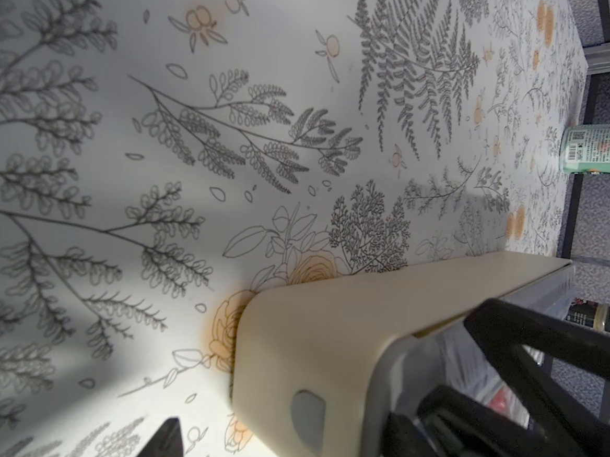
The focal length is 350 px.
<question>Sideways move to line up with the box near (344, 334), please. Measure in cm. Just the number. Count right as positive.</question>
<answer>+1.8</answer>
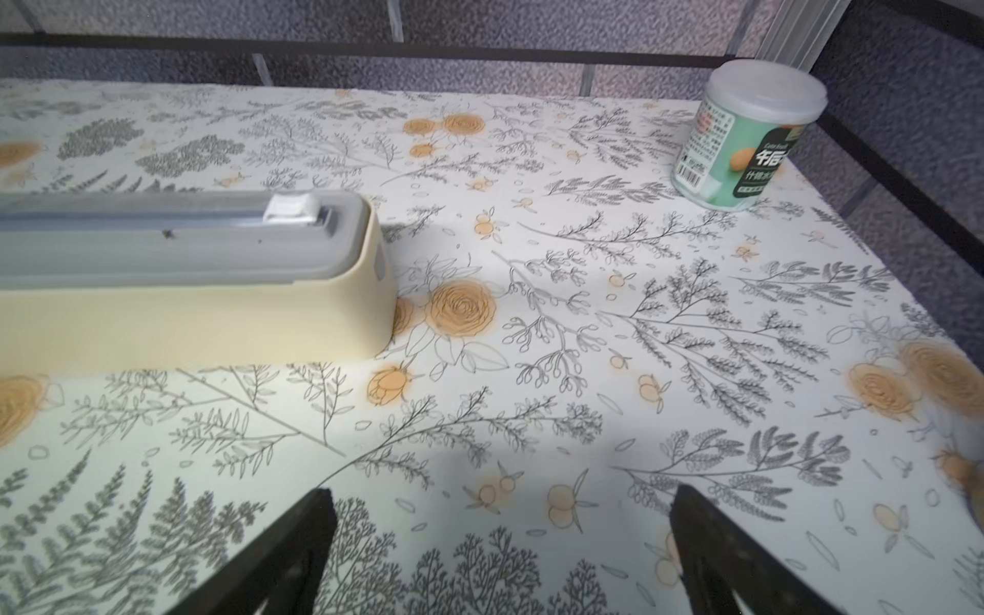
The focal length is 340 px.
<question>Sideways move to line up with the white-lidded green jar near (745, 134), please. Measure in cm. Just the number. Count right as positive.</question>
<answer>+15.9</answer>
